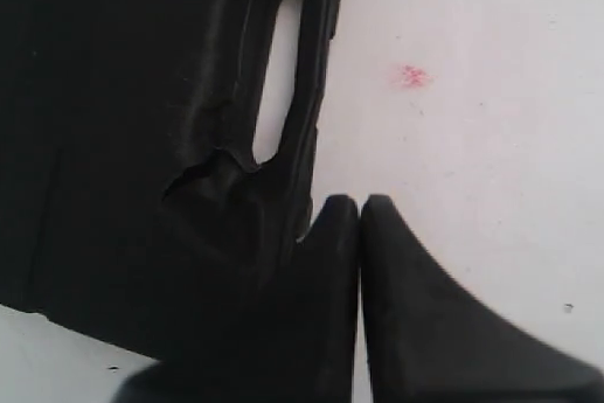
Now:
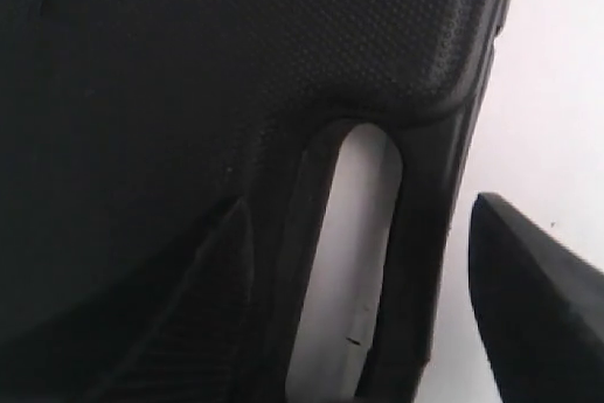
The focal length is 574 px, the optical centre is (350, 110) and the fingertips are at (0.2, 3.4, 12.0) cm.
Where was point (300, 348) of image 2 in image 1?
[258, 133]
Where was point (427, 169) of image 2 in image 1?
out of view
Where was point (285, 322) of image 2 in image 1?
[248, 99]
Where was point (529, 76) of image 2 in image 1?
out of view
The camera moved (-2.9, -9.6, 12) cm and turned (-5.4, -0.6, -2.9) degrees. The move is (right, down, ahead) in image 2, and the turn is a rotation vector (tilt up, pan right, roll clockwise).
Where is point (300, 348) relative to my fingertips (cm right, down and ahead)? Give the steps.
Same point in image 1: (258, 133)
Lens distortion: small
Corrected for the turn = (258, 133) rotated by (5.4, 0.6, 2.9) degrees = (264, 74)
Shift in y = 74 - 348 = -274 px
Pixels from centre = 74 - 110 = -36 px
Depth = (focal length * move down - pixels from centre * move ahead) / shift = (574 * (-9.6) - (-36) * 12) / (-274) = (-5510.4 - (-432)) / (-274) = -5078.4 / (-274) = 18.5 cm
Right of the camera = (x - centre x) * depth / focal length = (300 - 350) * 18.5 / 574 = -1.6 cm
Down from the camera = (y - centre y) * depth / focal length = (348 - 110) * 18.5 / 574 = 7.7 cm
Offset = (right, down, depth) - fingertips = (-1.6, 7.7, 18.5) - (0.2, 3.4, 12.0) = (-1.8, 4.3, 6.5) cm
Between the fingers? no
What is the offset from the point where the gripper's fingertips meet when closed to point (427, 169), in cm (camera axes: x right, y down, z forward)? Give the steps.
Same point in image 1: out of view, so can't triangulate
Depth: about 14.0 cm
Right of the camera = (x - centre x) * depth / focal length = (427 - 350) * 14.0 / 574 = 1.9 cm
Down from the camera = (y - centre y) * depth / focal length = (169 - 110) * 14.0 / 574 = 1.4 cm
Offset = (right, down, depth) - fingertips = (1.9, 1.4, 14.0) - (0.2, 3.4, 12.0) = (1.7, -2.0, 2.0) cm
Between the fingers? no
